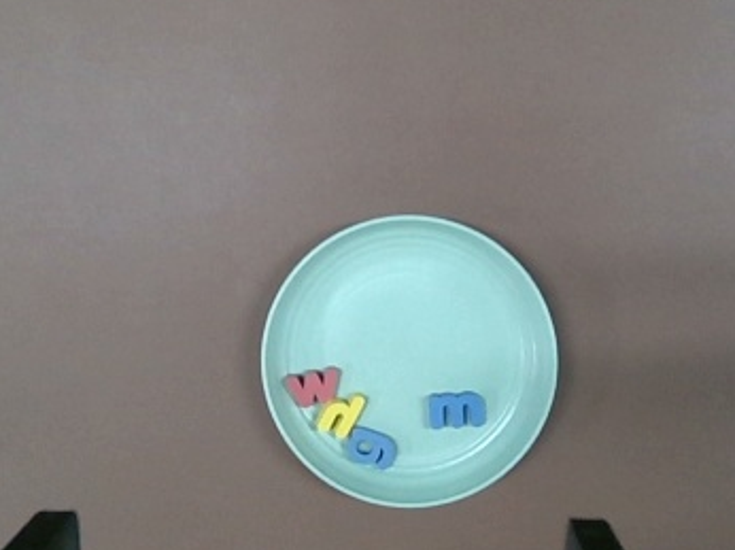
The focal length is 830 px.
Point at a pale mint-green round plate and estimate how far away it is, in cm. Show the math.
Location: (419, 304)
Endpoints: (262, 362), (557, 362)
Size in the image = 557 - 262 = 295 px
Real size ≈ 19.9 cm
Depth = focal length * real size / size in the image = 830 * 19.9 / 295 = 56.0 cm
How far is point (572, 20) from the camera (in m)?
0.562
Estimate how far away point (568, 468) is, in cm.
58.2
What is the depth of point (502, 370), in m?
0.574
